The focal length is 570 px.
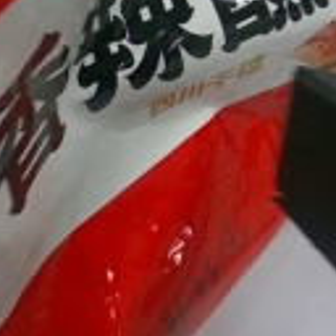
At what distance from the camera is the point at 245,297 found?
0.17 meters

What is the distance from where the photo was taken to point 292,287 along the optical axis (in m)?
0.18

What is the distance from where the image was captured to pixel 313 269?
18.2 cm

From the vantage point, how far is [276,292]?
6.89 inches

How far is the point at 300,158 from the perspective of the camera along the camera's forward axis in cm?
10.4

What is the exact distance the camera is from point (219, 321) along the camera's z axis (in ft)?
0.55

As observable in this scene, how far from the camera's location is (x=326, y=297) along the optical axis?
0.18 metres

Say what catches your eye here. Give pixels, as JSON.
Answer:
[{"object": "packet", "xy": [87, 77]}]

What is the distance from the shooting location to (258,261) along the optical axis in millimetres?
179
